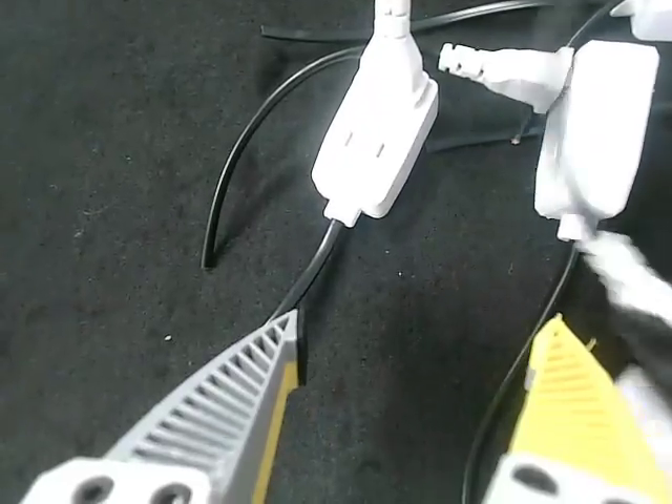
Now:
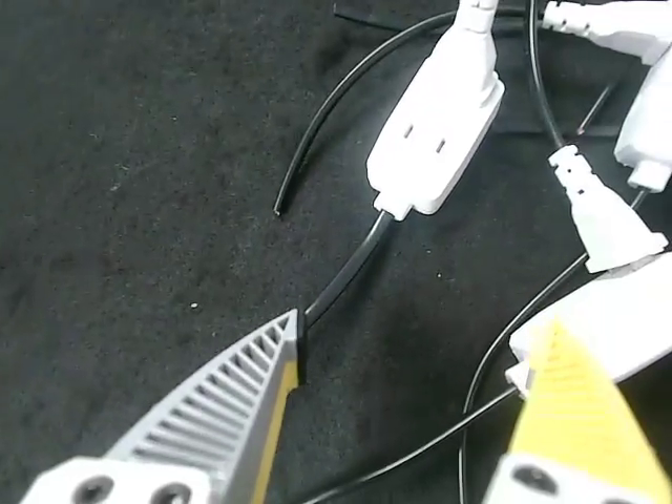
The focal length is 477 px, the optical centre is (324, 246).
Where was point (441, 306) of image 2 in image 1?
[406, 303]
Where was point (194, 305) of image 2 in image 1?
[168, 337]
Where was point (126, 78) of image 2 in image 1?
[78, 125]
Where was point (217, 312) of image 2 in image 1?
[191, 341]
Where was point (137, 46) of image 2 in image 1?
[85, 94]
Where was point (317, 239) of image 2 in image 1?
[279, 256]
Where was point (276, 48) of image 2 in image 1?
[218, 76]
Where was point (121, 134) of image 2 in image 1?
[79, 181]
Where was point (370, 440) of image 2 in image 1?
[353, 446]
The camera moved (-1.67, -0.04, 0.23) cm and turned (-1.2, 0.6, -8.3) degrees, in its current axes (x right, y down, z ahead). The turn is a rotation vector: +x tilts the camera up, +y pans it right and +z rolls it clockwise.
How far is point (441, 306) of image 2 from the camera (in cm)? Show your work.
Match in image 1: (406, 303)
Lens distortion: small
Corrected for the turn = (406, 303) rotated by (1.2, -0.6, 8.3) degrees = (392, 304)
Shift in x = 392 - 441 = -49 px
Pixels from centre = 392 - 324 = 68 px
Depth = (focal length · move right - pixels from centre · move ahead) / shift = (477 · (-1.67) - 68 · 0.23) / (-49) = (-796.59 - 15.64) / (-49) = -812.23 / (-49) = 16.6 cm
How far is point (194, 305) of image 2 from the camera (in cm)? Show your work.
Match in image 1: (168, 337)
Lens distortion: small
Corrected for the turn = (168, 337) rotated by (1.2, -0.6, 8.3) degrees = (152, 303)
Shift in x = 152 - 194 = -42 px
Pixels from centre = 152 - 324 = -172 px
Depth = (focal length · move right - pixels from centre · move ahead) / shift = (477 · (-1.67) - (-172) · 0.23) / (-42) = (-796.59 - (-39.56)) / (-42) = -757.03 / (-42) = 18.0 cm
